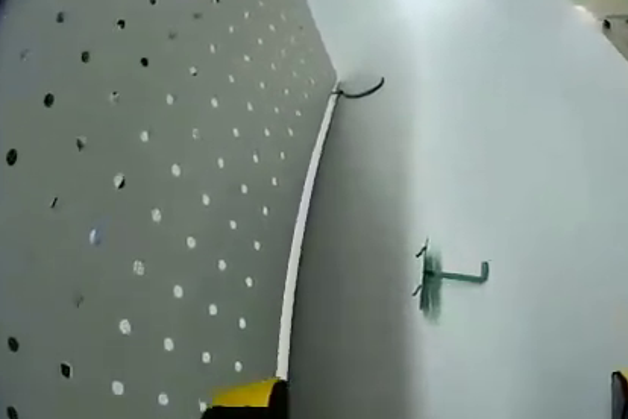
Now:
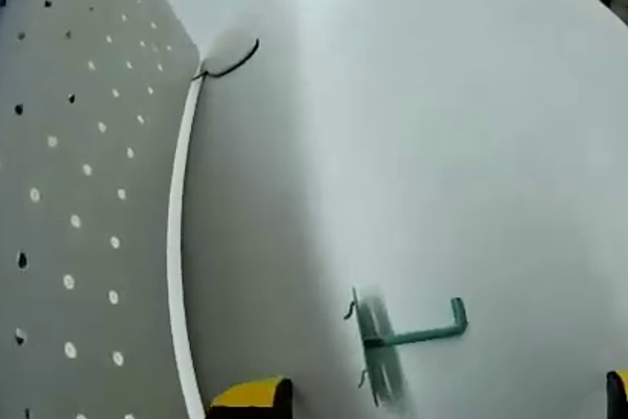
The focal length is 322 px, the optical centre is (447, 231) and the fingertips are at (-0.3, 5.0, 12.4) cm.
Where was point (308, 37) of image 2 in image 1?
[421, 70]
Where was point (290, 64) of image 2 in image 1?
[407, 93]
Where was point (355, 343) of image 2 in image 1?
[419, 270]
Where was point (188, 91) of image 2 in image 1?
[327, 104]
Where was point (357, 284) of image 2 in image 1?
[430, 238]
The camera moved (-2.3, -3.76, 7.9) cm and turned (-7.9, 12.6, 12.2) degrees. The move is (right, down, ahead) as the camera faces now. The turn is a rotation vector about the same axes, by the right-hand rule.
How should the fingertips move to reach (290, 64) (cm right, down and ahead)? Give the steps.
Match in image 1: (407, 93)
Lens distortion: too large to triangulate
Estimated depth: about 18.1 cm
Right of the camera: about -10.8 cm
Down from the camera: about -11.5 cm
From the fingertips = (right, down, depth) - fingertips = (-10.8, -11.5, 18.1) - (-0.3, 5.0, 12.4) = (-10.5, -16.5, 5.7) cm
Between the fingers? no
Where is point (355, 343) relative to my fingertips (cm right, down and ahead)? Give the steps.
Match in image 1: (419, 270)
Lens distortion: small
Without the rotation = (419, 270) rotated by (7.9, -12.6, -12.2) degrees = (351, 239)
Shift in y = 239 - 343 = -104 px
Pixels from centre = 239 - 231 = 8 px
Depth = (focal length * move down - pixels from centre * move ahead) / shift = (322 * (-3.76) - 8 * 7.9) / (-104) = (-1210.72 - 63.2) / (-104) = -1273.92 / (-104) = 12.2 cm
Right of the camera: about -3.7 cm
Down from the camera: about 4.6 cm
From the fingertips = (right, down, depth) - fingertips = (-3.7, 4.6, 12.2) - (-0.3, 5.0, 12.4) = (-3.4, -0.4, -0.2) cm
Between the fingers? maybe
